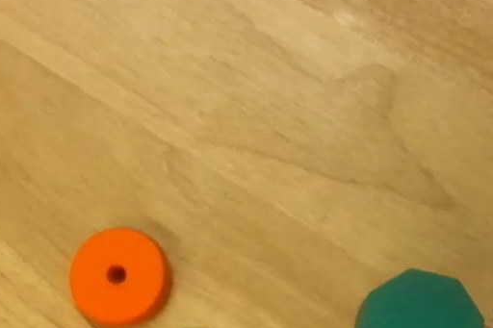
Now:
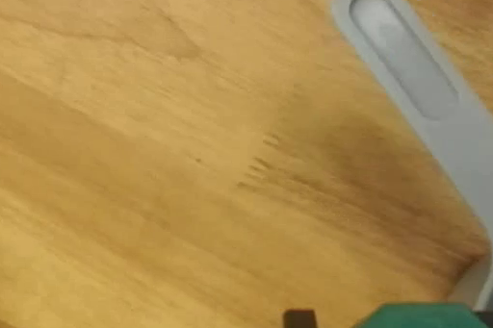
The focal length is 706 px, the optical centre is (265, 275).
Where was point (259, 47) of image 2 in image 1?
out of view
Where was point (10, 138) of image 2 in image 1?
[273, 265]
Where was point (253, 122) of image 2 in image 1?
out of view
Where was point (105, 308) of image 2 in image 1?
out of view
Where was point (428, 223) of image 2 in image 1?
out of view
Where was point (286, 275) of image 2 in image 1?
out of view
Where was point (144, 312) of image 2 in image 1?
out of view
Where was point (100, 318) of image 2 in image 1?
out of view
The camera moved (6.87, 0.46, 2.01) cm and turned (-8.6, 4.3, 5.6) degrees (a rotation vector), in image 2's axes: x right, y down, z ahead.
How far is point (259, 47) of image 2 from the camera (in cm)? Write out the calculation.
Same point in image 1: out of view, so can't triangulate
Depth by eye ≈ 24.4 cm
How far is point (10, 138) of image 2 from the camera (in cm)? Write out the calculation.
Same point in image 1: (273, 265)
Lens distortion: small
With the camera's turn undone = (273, 265) rotated by (8.6, -4.3, -5.6) degrees = (213, 160)
Parallax in x = 213 - 10 = 203 px
Pixels from centre = 213 - 265 = -52 px
Depth = (focal length * move right - pixels from centre * move ahead) / parallax = (706 * 6.87 - (-52) * 2.01) / 203 = (4850.22 - (-104.52)) / 203 = 4954.74 / 203 = 24.4 cm
